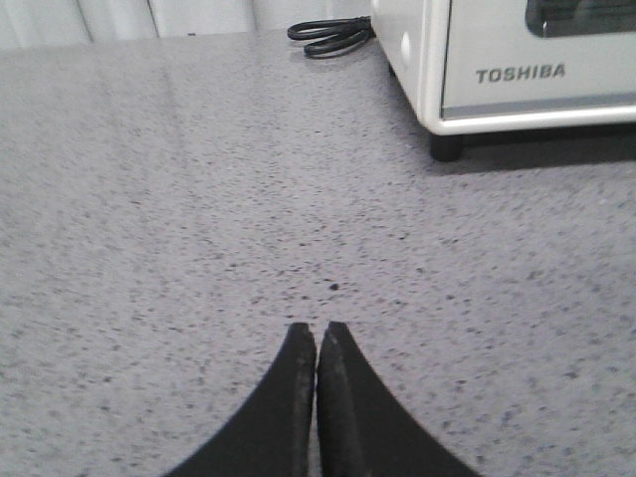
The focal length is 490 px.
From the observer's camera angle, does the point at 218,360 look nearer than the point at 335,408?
No

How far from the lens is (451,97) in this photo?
23.0 centimetres

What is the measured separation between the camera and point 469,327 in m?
0.176

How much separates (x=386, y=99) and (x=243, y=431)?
31.3cm

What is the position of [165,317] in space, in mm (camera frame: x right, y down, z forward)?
(-59, 31, 194)

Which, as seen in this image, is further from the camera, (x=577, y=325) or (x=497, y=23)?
(x=497, y=23)

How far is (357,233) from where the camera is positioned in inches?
8.87

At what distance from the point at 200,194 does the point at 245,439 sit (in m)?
0.209

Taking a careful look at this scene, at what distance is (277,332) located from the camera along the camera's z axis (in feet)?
0.598

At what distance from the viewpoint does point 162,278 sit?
21.2 cm

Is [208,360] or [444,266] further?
[444,266]

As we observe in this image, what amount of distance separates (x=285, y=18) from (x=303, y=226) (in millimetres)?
388

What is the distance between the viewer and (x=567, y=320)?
0.175 metres

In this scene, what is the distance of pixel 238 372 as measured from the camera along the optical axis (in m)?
0.170

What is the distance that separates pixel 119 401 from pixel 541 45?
0.218m

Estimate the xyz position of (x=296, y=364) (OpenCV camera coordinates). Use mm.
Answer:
(-4, 23, 91)

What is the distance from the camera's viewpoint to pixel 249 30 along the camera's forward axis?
0.534 meters

